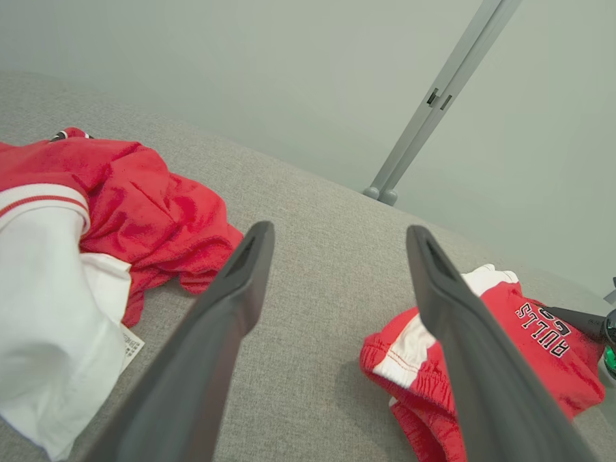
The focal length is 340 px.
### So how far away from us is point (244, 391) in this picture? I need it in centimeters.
Maybe 19.9cm.

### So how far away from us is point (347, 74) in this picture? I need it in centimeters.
Maybe 60.5cm.

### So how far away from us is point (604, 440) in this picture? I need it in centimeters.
Maybe 28.3cm.

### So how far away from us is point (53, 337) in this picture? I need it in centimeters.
Maybe 13.1cm.

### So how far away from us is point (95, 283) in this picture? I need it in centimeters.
Maybe 17.4cm.

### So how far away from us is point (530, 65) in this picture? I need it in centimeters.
Maybe 59.5cm.

